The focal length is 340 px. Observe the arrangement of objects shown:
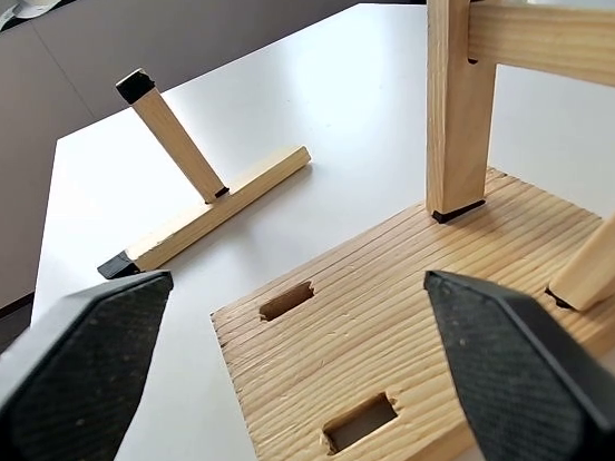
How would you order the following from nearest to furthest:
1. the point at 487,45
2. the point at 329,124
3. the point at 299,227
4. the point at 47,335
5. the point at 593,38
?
the point at 47,335, the point at 593,38, the point at 487,45, the point at 299,227, the point at 329,124

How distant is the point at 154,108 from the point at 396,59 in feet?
1.29

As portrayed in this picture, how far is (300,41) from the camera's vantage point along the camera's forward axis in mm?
746

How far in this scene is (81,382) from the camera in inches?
2.40

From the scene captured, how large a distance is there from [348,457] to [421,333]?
71 millimetres

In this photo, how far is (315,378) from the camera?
172mm

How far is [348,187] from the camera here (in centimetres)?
32.9

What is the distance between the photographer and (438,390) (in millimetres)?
152

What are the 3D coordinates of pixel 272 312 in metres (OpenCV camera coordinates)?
(-0.023, 0.054, 0.218)

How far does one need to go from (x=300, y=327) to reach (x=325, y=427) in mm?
58

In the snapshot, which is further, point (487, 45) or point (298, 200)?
point (298, 200)

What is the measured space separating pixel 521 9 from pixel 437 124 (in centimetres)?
6.2

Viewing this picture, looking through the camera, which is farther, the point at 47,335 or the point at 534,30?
the point at 534,30

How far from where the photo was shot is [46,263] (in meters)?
0.37

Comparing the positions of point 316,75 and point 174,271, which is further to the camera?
point 316,75

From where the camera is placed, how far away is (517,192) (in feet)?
0.76

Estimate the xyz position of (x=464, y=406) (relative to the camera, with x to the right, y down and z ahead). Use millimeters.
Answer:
(38, 43, 78)

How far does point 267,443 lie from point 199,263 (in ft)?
0.61

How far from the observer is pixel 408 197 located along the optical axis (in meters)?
0.30

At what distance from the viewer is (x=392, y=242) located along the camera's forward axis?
0.752ft

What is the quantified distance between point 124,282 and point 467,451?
0.539 ft

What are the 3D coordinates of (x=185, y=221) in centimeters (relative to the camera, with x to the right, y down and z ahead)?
(-11.7, -0.9, 32.8)

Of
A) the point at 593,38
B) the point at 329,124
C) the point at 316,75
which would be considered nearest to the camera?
the point at 593,38
